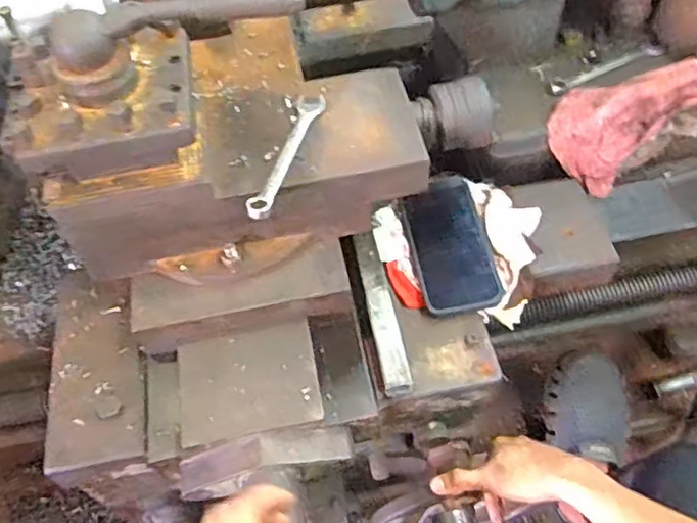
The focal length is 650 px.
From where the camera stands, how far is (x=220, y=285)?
2.030 feet

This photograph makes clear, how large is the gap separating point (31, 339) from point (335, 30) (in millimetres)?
607

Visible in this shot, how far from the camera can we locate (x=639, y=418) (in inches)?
41.27

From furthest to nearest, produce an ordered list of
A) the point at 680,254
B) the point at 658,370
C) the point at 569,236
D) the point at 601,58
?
the point at 658,370
the point at 680,254
the point at 601,58
the point at 569,236

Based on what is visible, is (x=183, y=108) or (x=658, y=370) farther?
(x=658, y=370)

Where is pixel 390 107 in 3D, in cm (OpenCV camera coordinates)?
(4.1, -14.9, 62.7)

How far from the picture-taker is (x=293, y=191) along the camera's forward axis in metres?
0.585

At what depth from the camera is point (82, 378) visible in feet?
2.113

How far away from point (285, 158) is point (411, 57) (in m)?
0.452

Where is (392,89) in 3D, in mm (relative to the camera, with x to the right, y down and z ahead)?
(44, -172, 646)

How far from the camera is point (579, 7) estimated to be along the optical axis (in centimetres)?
82.7

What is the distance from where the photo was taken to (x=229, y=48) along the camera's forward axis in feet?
2.672

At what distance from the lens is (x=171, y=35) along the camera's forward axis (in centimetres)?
57.8

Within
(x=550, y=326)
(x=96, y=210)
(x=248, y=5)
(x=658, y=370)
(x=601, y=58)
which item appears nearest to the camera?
(x=248, y=5)

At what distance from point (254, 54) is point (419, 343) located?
0.423 m

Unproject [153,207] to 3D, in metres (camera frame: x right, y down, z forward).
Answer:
(-0.171, -0.047, 0.568)

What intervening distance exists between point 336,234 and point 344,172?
8.2 centimetres

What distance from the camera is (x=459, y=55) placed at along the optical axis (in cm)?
75.3

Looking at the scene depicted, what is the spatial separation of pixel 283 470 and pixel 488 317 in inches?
10.23

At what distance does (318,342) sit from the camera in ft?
2.061

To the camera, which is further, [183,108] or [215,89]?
[215,89]

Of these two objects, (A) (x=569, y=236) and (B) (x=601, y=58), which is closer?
(A) (x=569, y=236)

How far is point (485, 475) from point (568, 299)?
46.2 centimetres
